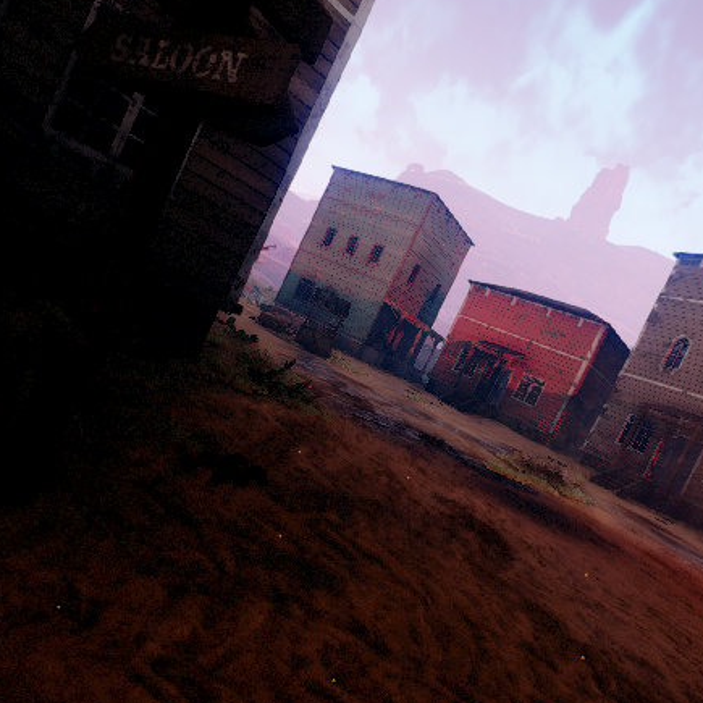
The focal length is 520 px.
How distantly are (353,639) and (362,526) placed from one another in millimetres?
1573

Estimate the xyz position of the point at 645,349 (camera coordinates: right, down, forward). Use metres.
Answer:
(13.67, -0.04, 24.01)

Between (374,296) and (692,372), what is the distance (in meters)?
17.4

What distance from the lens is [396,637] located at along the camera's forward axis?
269 centimetres

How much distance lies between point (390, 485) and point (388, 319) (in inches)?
1105

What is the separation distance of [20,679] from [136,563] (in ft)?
2.53

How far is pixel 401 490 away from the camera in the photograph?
5615 mm

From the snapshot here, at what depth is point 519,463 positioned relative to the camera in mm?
12933

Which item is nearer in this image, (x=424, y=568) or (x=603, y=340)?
(x=424, y=568)

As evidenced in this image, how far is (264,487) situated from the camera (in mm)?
3900

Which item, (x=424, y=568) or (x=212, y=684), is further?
(x=424, y=568)

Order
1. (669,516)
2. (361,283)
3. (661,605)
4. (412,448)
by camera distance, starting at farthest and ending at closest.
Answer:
(361,283) → (669,516) → (412,448) → (661,605)

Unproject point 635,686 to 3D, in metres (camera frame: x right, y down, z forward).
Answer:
(1.96, 2.31, 3.50)

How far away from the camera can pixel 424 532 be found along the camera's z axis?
462cm

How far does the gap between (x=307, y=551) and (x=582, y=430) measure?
29.6 meters

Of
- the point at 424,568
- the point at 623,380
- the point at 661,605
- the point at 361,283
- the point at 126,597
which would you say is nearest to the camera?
the point at 126,597

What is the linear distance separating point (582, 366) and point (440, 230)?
13.3 m

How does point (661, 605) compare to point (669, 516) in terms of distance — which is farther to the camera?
point (669, 516)

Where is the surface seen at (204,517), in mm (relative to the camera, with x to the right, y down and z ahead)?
(-854, 972, 2984)

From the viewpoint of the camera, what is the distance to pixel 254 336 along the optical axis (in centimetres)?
1184

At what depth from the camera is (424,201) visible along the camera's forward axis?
3220cm

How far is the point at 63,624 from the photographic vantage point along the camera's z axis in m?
1.79

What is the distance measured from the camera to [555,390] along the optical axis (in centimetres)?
2650
